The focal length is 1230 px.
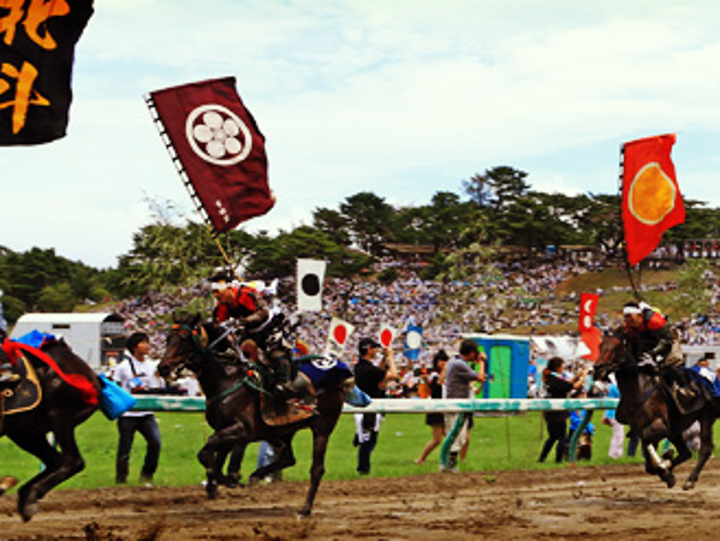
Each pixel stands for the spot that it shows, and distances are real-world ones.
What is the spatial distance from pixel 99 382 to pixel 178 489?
3.57 metres

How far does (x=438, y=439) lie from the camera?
19.2 metres

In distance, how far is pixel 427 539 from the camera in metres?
11.1

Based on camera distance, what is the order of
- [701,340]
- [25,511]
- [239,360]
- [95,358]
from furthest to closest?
[701,340] → [95,358] → [239,360] → [25,511]

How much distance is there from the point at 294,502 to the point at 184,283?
1338 inches

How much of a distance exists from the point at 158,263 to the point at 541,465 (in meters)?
30.5

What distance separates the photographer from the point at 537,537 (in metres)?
11.4

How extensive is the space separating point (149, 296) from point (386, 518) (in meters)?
66.7

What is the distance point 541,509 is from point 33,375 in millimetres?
5887

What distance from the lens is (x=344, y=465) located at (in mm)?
20422

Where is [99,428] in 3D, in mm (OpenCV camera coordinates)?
(-6083, 3701, 29480)

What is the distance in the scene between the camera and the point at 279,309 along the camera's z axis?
1377 centimetres

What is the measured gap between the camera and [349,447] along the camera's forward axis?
25.2 meters

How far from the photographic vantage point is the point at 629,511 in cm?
1377

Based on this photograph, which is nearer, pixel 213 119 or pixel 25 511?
pixel 25 511

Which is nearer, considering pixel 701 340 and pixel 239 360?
pixel 239 360

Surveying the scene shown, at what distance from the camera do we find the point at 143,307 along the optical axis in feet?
257

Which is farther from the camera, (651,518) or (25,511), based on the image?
(651,518)

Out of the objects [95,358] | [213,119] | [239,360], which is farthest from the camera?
[95,358]

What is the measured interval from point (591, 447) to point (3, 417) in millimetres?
15552

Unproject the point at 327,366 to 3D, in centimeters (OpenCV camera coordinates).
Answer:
(-36, 109, 1400)

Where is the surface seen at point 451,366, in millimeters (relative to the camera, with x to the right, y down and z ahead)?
(1482, 1551, 19727)

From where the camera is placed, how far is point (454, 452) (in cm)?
1888
